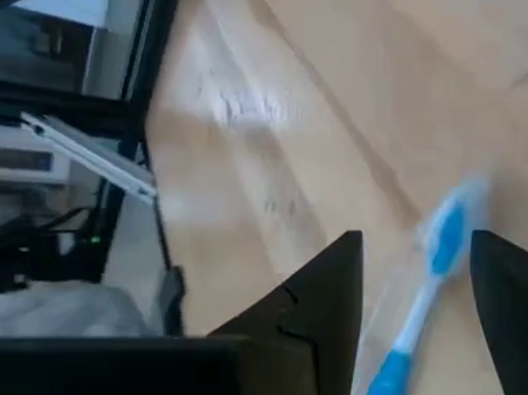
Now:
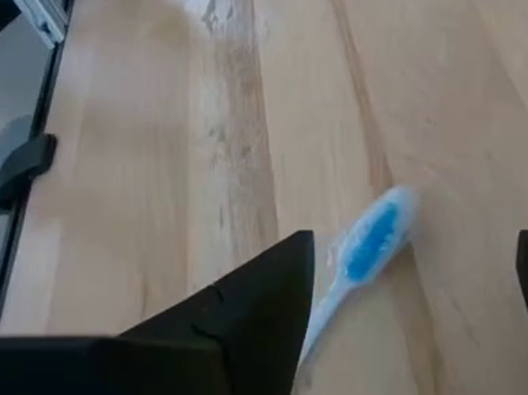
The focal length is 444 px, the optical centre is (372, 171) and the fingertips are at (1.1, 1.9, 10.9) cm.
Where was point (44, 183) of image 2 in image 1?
[187, 303]
